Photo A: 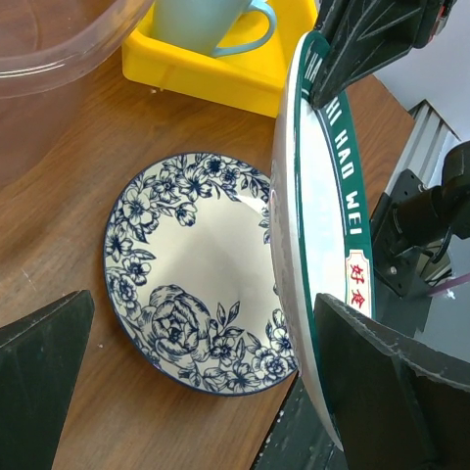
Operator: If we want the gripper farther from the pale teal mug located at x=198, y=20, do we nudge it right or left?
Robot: right
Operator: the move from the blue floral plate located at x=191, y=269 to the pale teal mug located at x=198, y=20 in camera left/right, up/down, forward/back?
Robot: right 0 in, up 9 in, forward 1 in
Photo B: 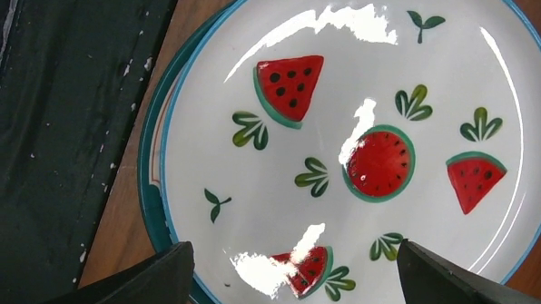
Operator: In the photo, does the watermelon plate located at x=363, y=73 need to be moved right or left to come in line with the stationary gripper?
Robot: left
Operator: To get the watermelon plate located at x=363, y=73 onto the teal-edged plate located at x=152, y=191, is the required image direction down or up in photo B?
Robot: down
